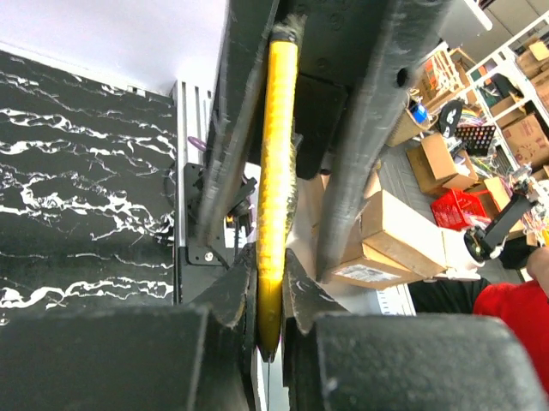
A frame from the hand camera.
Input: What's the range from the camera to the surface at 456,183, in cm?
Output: Around 284.5 centimeters.
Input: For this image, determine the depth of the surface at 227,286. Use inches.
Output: It's roughly 3.5 inches from the lens.
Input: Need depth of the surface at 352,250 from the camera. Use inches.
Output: Roughly 24.3 inches from the viewpoint.
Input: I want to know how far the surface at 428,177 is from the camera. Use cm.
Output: It's about 291.0 centimeters away.
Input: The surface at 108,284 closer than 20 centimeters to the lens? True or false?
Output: False.
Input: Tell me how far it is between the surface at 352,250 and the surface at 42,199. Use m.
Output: Just about 0.504 meters.
